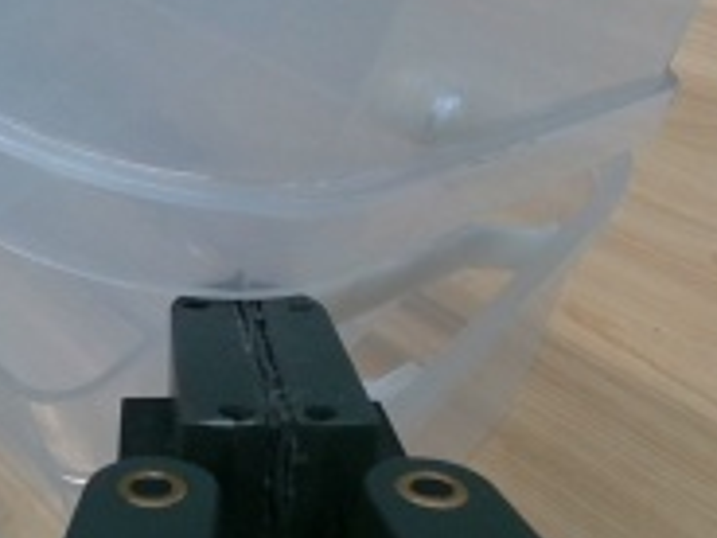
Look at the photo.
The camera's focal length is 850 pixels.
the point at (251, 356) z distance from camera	9.8 centimeters.
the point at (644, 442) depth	29.2 centimeters.
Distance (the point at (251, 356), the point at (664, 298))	26.4 centimeters.
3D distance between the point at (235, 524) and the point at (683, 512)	22.8 centimeters.
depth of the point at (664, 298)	33.4 centimeters.
